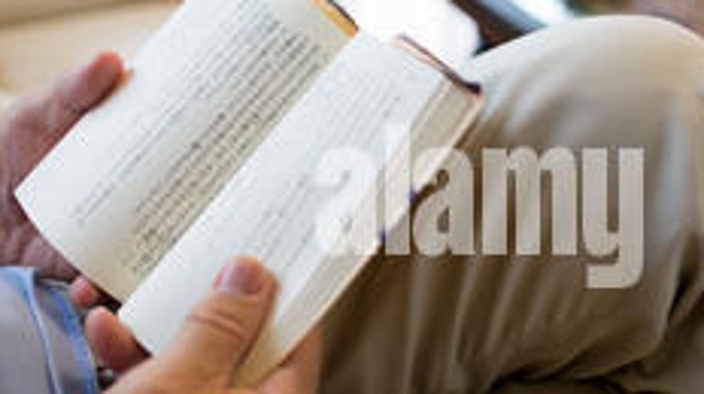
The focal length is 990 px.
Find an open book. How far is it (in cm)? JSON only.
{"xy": [247, 153], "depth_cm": 53.4}
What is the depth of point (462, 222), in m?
0.526
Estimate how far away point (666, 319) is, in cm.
51.9
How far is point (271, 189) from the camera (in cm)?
50.2
